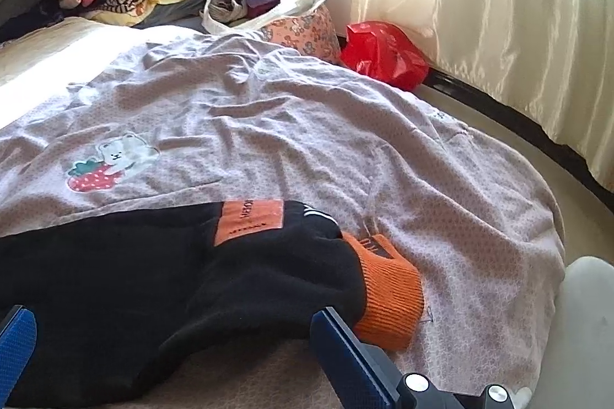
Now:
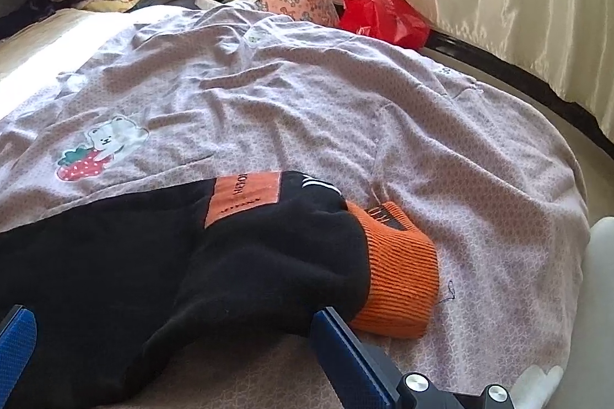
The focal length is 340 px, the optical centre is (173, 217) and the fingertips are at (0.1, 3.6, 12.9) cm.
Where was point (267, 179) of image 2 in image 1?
[272, 206]
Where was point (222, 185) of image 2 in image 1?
[229, 209]
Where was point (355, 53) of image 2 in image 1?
[358, 93]
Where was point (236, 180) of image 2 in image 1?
[242, 205]
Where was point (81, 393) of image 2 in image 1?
[90, 392]
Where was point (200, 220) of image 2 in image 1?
[210, 239]
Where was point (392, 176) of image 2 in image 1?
[383, 211]
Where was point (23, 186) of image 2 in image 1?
[35, 192]
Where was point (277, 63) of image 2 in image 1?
[284, 97]
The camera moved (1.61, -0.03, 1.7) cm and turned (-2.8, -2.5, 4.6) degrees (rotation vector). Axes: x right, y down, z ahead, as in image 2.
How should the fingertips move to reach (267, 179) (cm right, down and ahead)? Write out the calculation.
Match in image 1: (272, 206)
Lens distortion: small
Corrected for the turn = (272, 206) rotated by (2.8, 2.5, -4.6) degrees = (287, 180)
Parallax in x = 287 − 267 = 20 px
Pixels from centre = 287 − 173 = 114 px
Depth = (focal length × move right − pixels from centre × move ahead) / parallax = (340 × 1.61 − 114 × 1.7) / 20 = (547.4 − 193.8) / 20 = 353.6 / 20 = 17.7 cm
Right of the camera = (x − centre x) × depth / focal length = (267 − 173) × 17.7 / 340 = 4.9 cm
Down from the camera = (y − centre y) × depth / focal length = (179 − 217) × 17.7 / 340 = -2.0 cm
From the fingertips = (right, down, depth) − fingertips = (4.9, -2.0, 17.7) − (0.1, 3.6, 12.9) = (4.8, -5.6, 4.8) cm
Between the fingers? no
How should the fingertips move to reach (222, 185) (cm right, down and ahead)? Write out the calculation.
Match in image 1: (229, 209)
Lens distortion: small
Corrected for the turn = (229, 209) rotated by (2.8, 2.5, -4.6) degrees = (243, 187)
Parallax in x = 243 − 222 = 21 px
Pixels from centre = 243 − 173 = 70 px
Depth = (focal length × move right − pixels from centre × move ahead) / parallax = (340 × 1.61 − 70 × 1.7) / 21 = (547.4 − 119) / 21 = 428.4 / 21 = 20.4 cm
Right of the camera = (x − centre x) × depth / focal length = (222 − 173) × 20.4 / 340 = 2.9 cm
Down from the camera = (y − centre y) × depth / focal length = (185 − 217) × 20.4 / 340 = -1.9 cm
From the fingertips = (right, down, depth) − fingertips = (2.9, -1.9, 20.4) − (0.1, 3.6, 12.9) = (2.8, -5.5, 7.5) cm
Between the fingers? no
